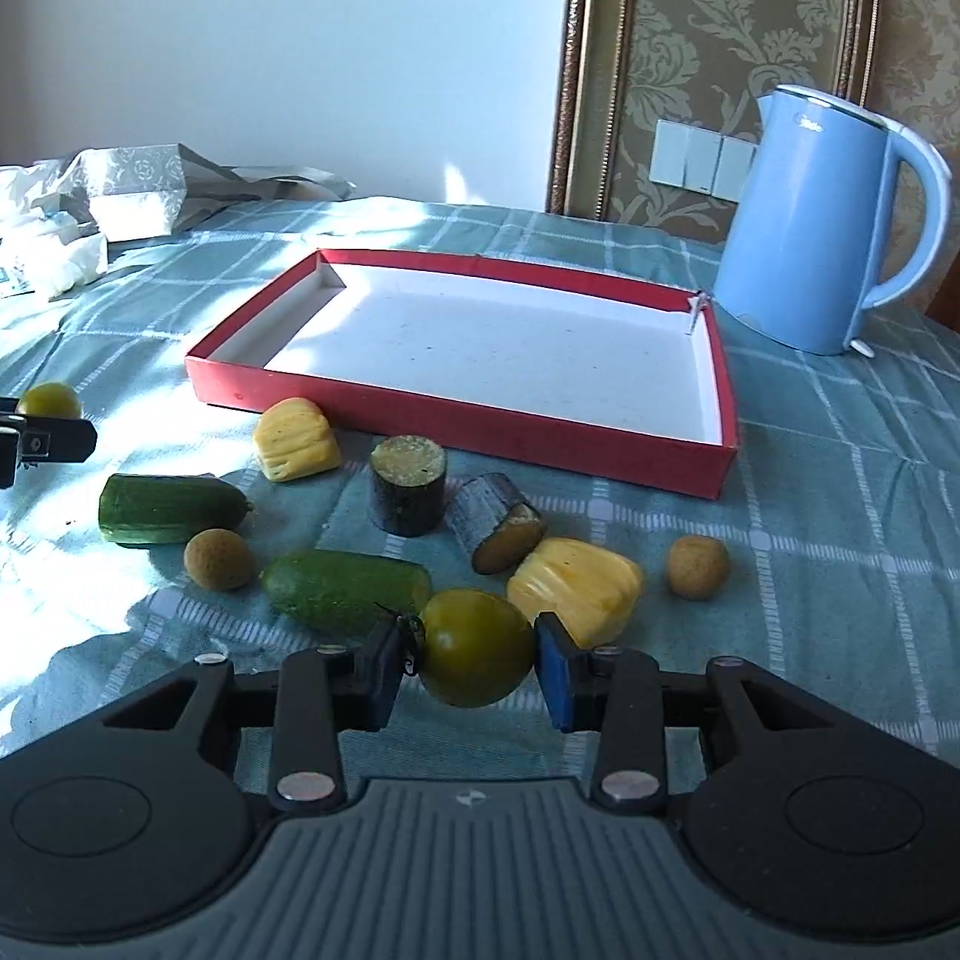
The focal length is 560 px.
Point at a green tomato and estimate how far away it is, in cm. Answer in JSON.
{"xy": [476, 646], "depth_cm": 12.4}
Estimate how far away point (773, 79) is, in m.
0.476
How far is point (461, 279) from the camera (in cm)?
41.0
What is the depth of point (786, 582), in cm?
23.9
